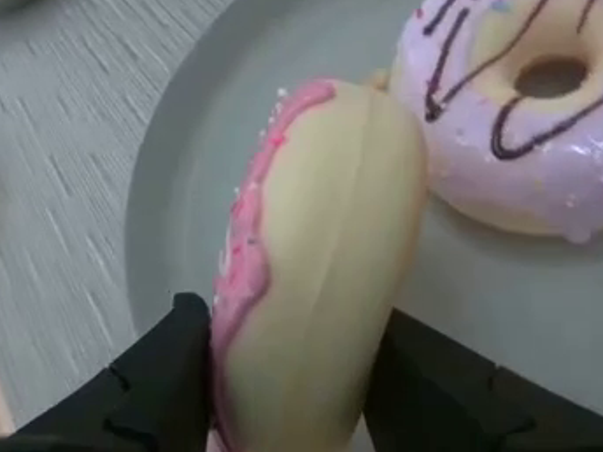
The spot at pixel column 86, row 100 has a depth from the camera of 268 millimeters.
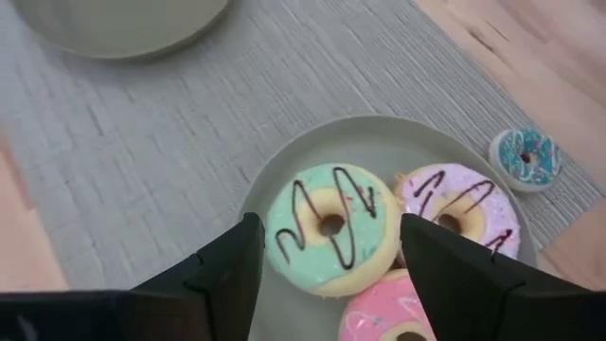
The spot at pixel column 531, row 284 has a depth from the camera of 59 millimeters.
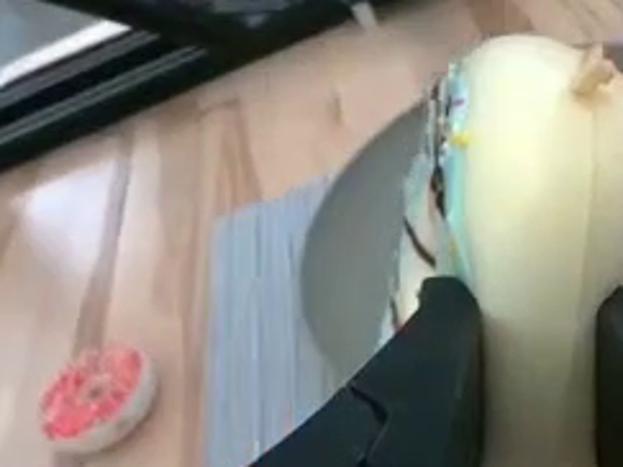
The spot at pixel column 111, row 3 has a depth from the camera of 513 millimeters.
